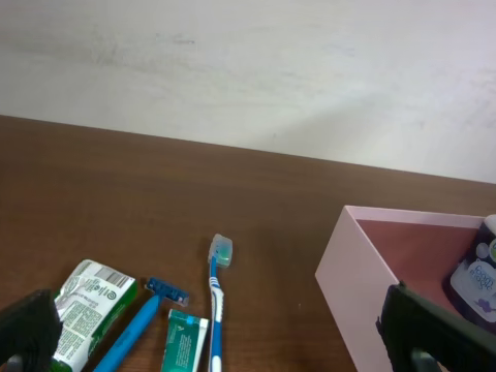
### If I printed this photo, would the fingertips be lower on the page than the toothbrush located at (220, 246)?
yes

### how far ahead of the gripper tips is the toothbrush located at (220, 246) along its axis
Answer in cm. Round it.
approximately 22 cm

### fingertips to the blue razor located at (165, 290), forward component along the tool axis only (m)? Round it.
approximately 0.16 m

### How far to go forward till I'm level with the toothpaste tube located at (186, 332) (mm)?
approximately 118 mm

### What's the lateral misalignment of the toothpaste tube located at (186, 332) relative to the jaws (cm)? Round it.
3 cm to the left

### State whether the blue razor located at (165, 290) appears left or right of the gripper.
left

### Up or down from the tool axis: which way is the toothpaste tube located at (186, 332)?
down

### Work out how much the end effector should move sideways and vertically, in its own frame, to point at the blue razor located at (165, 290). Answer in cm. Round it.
5 cm to the left, then 14 cm down

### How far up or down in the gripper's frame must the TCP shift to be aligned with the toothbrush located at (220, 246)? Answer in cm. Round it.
14 cm down

